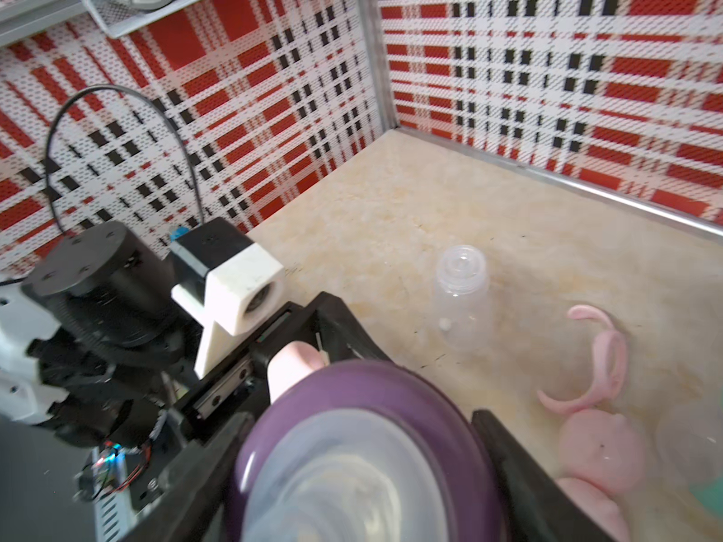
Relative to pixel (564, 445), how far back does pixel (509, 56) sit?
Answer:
About 23.3 centimetres.
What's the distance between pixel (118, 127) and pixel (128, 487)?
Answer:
About 52.5 centimetres.
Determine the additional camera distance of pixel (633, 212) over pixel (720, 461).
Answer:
About 19.3 centimetres.
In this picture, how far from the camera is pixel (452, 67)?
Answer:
About 64.7 centimetres.
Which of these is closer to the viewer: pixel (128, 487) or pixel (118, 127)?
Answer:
Pixel (128, 487).
